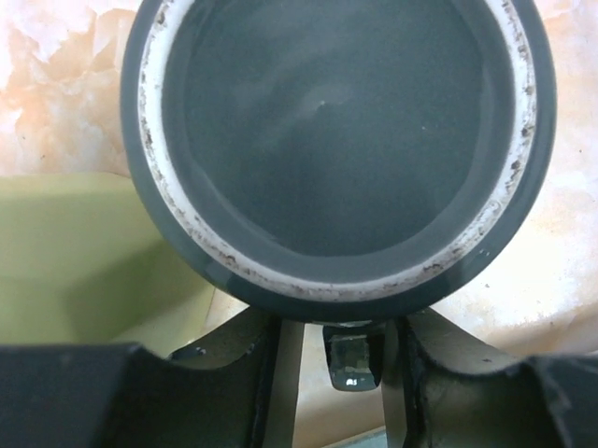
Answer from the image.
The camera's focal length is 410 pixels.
Query: Compare pixel [48, 104] with the green mug at pixel [30, 252]: which one is closer to the camera? Use a full sentence.
Result: Of pixel [48, 104] and the green mug at pixel [30, 252], the lower depth value goes to the green mug at pixel [30, 252].
Query: I need to know: is the dark grey mug at pixel [338, 140] over 0.04 meters from the camera? Yes or no?
Result: Yes
Query: Checking: how far is pixel [378, 106] from my camera right now? Use a full sentence.
Result: Pixel [378, 106] lies at roughly 0.080 meters from the camera.
